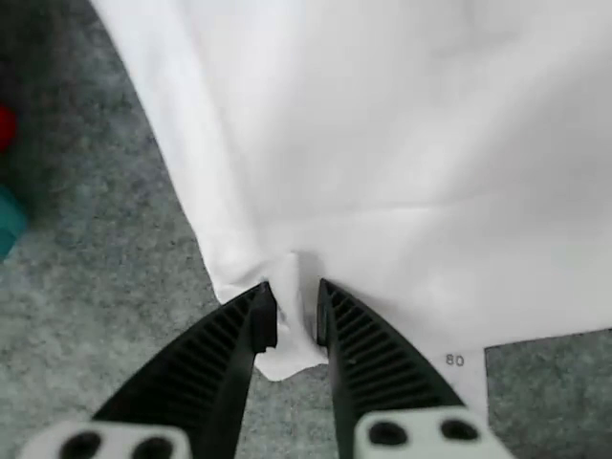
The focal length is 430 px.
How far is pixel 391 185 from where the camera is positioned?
0.14m

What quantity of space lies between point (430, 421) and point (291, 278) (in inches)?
2.82

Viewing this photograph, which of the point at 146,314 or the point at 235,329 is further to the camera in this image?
the point at 146,314

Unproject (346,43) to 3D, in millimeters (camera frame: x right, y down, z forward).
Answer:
(12, -54, 123)

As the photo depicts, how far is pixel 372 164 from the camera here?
136 mm

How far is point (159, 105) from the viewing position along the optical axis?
0.435 feet

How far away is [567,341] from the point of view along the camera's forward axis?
15.0 centimetres

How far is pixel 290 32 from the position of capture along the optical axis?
12.2 centimetres

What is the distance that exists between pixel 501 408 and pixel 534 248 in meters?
0.06

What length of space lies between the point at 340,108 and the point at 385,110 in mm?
13

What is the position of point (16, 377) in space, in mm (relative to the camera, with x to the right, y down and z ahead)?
(-108, 54, 162)

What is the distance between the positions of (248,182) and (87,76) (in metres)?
0.06

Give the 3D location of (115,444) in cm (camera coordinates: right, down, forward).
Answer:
(-3.1, 3.4, 7.0)

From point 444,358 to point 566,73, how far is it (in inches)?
3.73

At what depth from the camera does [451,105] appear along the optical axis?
0.13 meters

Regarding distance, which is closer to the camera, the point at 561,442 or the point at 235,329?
the point at 235,329

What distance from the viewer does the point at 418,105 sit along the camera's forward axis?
0.13 meters

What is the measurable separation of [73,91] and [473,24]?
0.391ft

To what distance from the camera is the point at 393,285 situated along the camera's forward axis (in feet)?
0.47

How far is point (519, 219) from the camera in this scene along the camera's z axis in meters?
0.14
